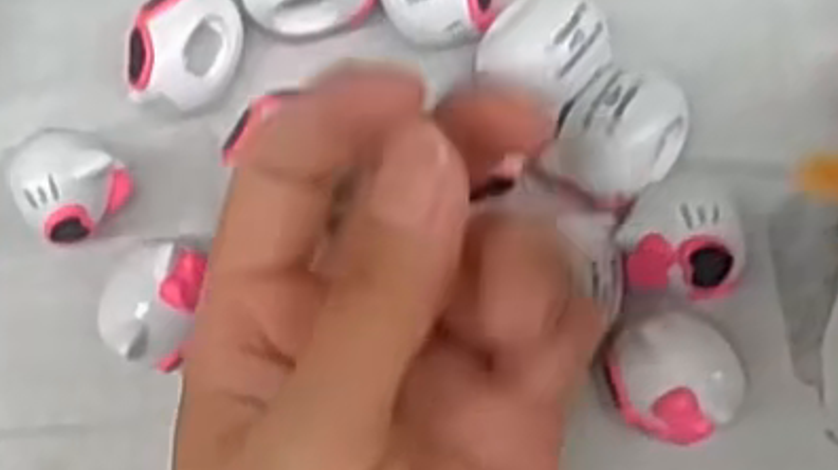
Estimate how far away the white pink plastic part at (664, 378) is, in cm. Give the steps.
Opposite edges: (601, 375), (745, 375)
Physical size ≈ 2.7 cm
Size in the image = 745 - 601 = 144 px
Focal length ≈ 1320 px
Depth = focal length · physical size / size in the image = 1320 · 2.7 / 144 = 24.8 cm
